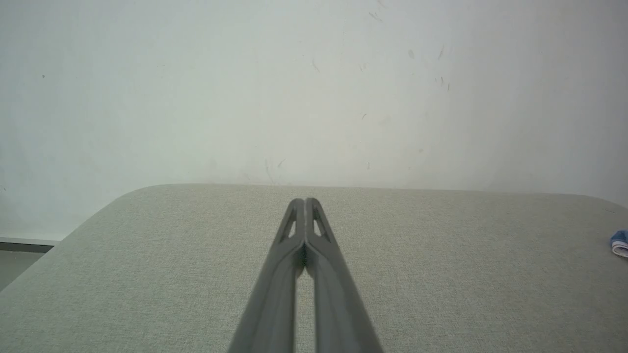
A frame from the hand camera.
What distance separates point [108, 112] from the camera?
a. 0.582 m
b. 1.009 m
a. 0.582 m

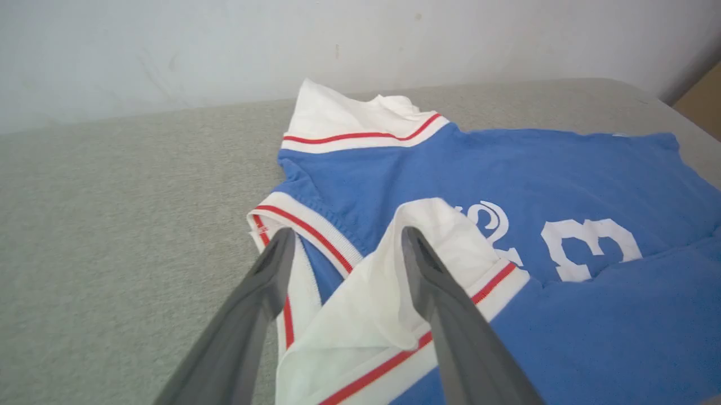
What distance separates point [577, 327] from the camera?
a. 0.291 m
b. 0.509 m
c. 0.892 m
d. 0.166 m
d. 0.166 m

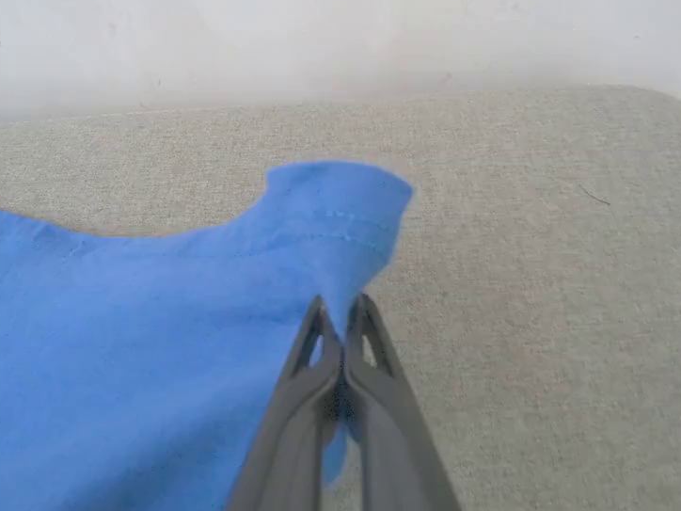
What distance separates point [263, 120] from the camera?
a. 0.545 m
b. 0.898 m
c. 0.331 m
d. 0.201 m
c. 0.331 m

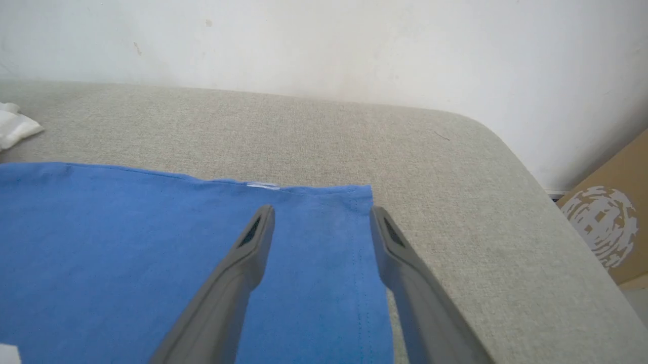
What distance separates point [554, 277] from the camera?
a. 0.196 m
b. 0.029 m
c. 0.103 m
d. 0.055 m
a. 0.196 m

